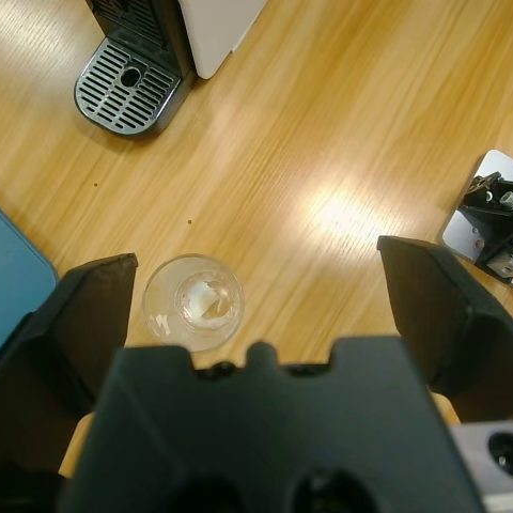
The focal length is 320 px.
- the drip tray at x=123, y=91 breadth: 3 inches
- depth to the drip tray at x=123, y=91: 11 inches
